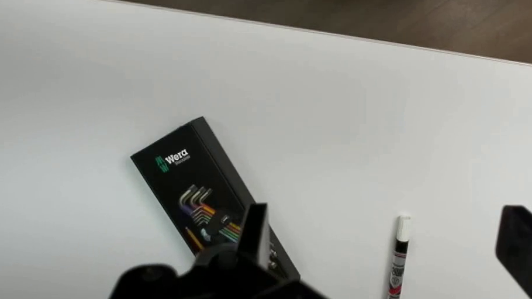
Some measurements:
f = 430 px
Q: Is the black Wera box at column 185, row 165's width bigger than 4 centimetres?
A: Yes
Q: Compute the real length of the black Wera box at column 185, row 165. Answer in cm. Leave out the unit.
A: 14.9
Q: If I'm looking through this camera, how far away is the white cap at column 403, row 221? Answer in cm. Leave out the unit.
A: 50.7
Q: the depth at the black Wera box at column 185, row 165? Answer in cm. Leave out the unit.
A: 50.3
